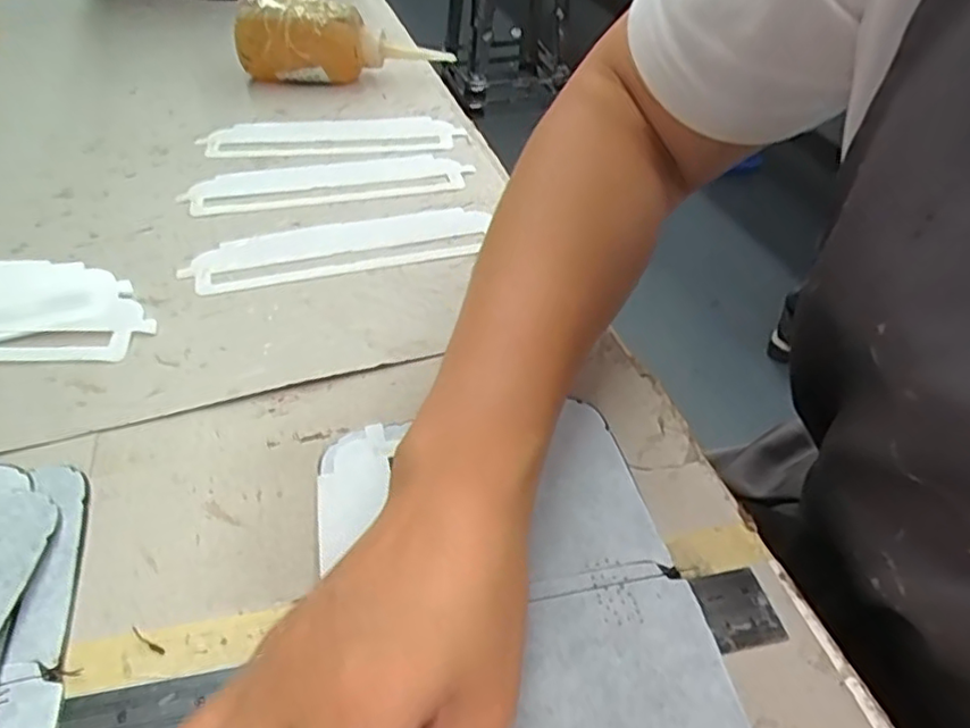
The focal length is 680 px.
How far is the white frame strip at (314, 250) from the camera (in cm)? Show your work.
Edges: (177, 274), (488, 224)
Real size ≈ 18.8 cm
Apparent size = √((488 − 177)² + (274 − 224)²) = 315 px
Distance from the camera = focal length × real size / apparent size = 680 × 18.8 / 315 = 40.6 cm
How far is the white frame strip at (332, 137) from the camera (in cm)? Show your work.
Edges: (196, 142), (467, 132)
Real size ≈ 19.7 cm
Apparent size = √((467 − 196)² + (142 − 132)²) = 271 px
Distance from the camera = focal length × real size / apparent size = 680 × 19.7 / 271 = 49.4 cm
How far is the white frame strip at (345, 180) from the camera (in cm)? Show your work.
Edges: (179, 199), (474, 167)
Real size ≈ 19.8 cm
Apparent size = √((474 − 179)² + (199 − 167)²) = 297 px
Distance from the camera = focal length × real size / apparent size = 680 × 19.8 / 297 = 45.3 cm
